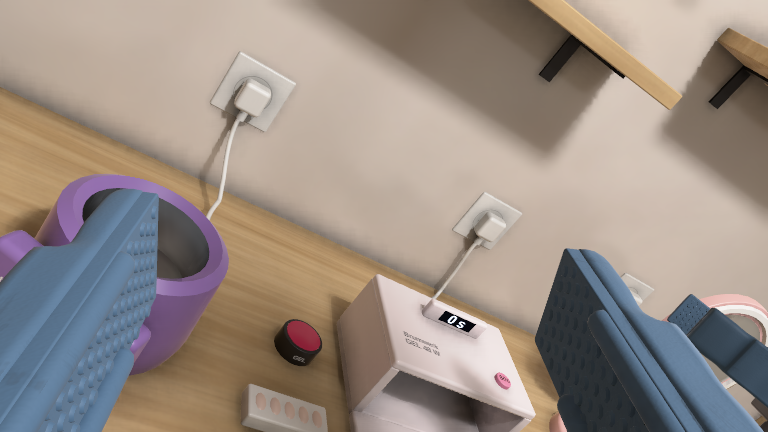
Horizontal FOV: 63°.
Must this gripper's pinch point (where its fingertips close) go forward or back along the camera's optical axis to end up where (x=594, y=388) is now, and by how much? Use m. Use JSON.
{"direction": "back", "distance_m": 0.026}

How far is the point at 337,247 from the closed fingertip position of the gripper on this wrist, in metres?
0.828

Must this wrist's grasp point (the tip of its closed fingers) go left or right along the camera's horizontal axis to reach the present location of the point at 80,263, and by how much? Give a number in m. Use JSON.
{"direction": "left", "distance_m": 0.047}

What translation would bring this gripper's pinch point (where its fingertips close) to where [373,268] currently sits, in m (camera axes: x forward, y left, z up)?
(0.843, 0.011, -0.069)

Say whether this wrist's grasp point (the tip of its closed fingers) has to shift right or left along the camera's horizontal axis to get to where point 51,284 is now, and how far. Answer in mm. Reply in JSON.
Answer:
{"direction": "left", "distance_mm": 48}

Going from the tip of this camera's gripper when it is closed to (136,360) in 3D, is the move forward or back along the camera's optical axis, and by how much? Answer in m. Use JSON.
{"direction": "forward", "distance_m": 0.397}

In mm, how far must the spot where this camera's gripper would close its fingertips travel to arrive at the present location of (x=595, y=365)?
57

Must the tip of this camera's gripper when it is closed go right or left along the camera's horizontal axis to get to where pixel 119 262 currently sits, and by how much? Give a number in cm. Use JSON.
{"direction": "left", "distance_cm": 4.2}

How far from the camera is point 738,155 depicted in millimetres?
1019

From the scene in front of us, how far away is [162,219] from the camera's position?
626 mm

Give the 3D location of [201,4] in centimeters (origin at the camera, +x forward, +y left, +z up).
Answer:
(76.3, 22.1, 25.6)

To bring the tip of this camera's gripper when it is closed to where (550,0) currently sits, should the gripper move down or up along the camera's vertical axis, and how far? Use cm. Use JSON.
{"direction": "up", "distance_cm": 24.3}

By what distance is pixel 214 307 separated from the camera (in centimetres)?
70.3

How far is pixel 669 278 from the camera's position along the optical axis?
1.152 meters

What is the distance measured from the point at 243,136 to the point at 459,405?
463mm

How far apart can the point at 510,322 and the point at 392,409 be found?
473 mm

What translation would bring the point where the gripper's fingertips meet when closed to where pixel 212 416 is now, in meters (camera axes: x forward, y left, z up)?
(0.434, 0.154, -0.173)

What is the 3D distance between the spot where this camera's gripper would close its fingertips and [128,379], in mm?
484

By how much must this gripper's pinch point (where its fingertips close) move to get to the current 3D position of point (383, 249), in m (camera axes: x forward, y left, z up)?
(0.861, -0.005, -0.040)

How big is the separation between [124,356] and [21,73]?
788 mm
